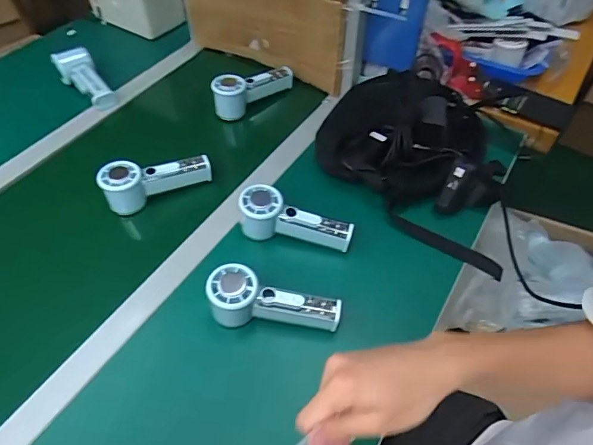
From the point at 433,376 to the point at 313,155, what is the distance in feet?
1.270

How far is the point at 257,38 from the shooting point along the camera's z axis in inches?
31.49

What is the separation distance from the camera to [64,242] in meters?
0.702

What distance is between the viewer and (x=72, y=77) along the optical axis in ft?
2.537

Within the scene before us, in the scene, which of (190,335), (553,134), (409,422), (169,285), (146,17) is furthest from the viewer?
(146,17)

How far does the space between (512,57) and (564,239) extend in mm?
475

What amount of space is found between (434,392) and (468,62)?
64.2 centimetres

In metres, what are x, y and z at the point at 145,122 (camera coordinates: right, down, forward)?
(-0.281, -0.187, 0.794)

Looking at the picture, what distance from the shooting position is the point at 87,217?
0.703 meters

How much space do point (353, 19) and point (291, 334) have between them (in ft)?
1.613

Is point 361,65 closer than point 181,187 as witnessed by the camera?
No

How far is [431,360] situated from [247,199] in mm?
313

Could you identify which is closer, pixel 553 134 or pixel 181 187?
pixel 181 187

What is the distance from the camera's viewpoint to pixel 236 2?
758 mm

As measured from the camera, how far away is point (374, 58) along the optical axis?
76.3 cm

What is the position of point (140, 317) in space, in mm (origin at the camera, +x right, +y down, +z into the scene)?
(-198, 121, 542)

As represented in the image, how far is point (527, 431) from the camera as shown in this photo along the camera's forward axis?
0.454 metres

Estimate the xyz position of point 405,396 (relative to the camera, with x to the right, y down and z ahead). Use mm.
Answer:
(83, 133, 325)

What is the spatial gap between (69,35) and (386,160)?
76.1cm

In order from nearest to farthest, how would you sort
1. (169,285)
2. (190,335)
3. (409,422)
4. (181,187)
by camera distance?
(409,422) < (190,335) < (169,285) < (181,187)

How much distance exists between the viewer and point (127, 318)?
534 millimetres

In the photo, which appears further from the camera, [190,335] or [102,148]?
[102,148]

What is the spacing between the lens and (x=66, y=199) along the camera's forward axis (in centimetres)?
67.9
